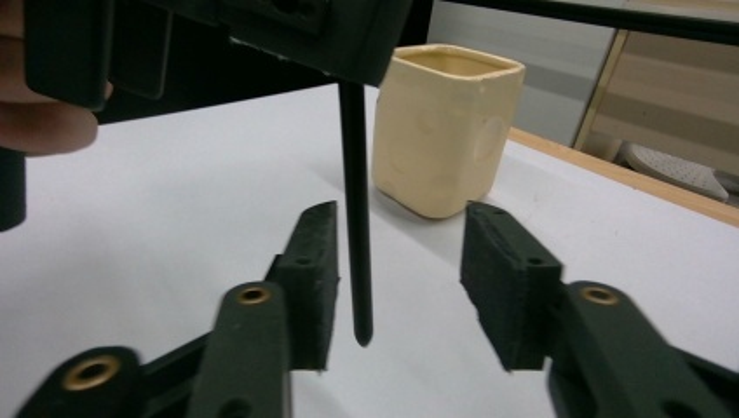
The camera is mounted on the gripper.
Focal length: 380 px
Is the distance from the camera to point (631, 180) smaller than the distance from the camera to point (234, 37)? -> no
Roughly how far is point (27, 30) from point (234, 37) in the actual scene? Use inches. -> around 2.0 in
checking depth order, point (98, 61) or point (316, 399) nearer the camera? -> point (98, 61)
